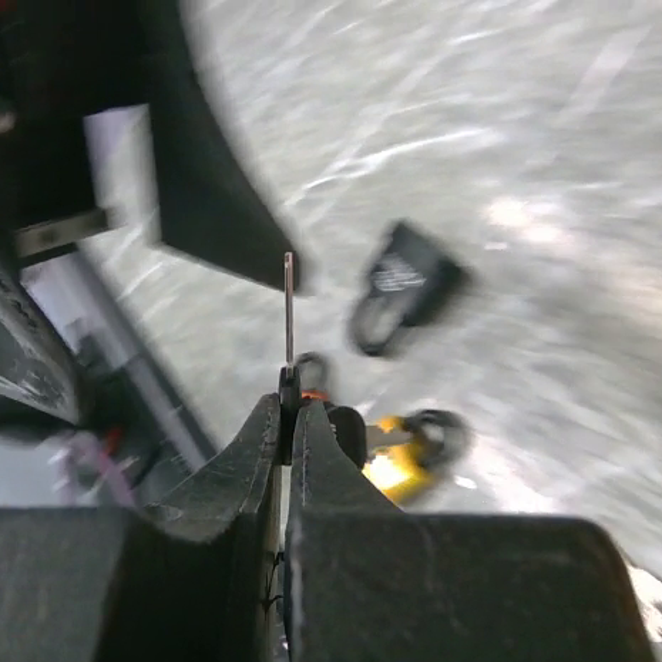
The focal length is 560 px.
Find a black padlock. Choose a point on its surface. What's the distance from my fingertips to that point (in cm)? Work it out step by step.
Where the fingertips would meet: at (291, 408), depth: about 14.9 cm
Black padlock: at (413, 278), depth: about 34.2 cm
Forward = object depth - fingertip depth = 34.2 - 14.9 = 19.3 cm
Right of the fingertips: about 6.7 cm
Down from the fingertips: about -5.5 cm
Distance = sqrt(forward^2 + right^2 + down^2) = sqrt(19.3^2 + 6.7^2 + (-5.5)^2) = 21.2 cm
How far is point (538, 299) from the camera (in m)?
0.317
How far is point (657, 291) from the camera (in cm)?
27.8
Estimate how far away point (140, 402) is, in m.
0.560
